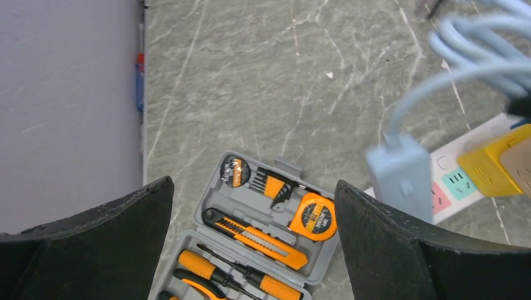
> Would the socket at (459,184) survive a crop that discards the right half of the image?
no
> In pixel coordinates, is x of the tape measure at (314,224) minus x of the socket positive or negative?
negative
